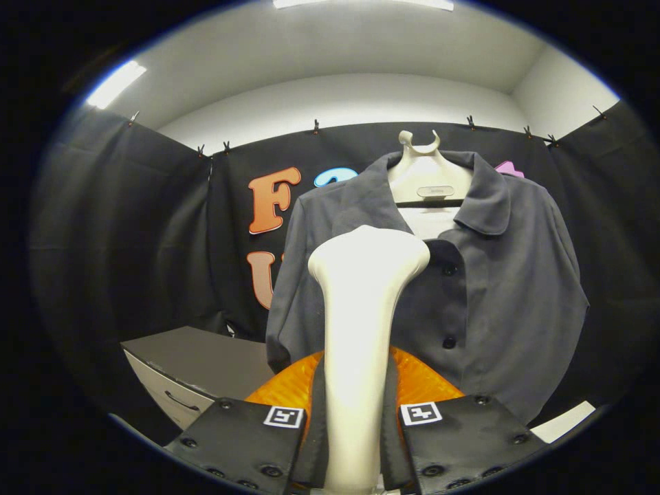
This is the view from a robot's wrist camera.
How far away does the cabinet located at [196, 365] sit from the point where this was shot? In meters, please. 0.376 m
camera to the spot at [458, 306] distance pls
In meters, please. 0.196 m
At what distance from the camera does the spot at [214, 161] appear? In meters, please. 1.205 m
Taking depth into account, what's the distance between the spot at [487, 130] and the spot at [260, 117]? In meters, please. 1.415 m
Between the spot at [426, 227] and the spot at [487, 130], how much farther out is the latter? In meters, please. 0.546 m
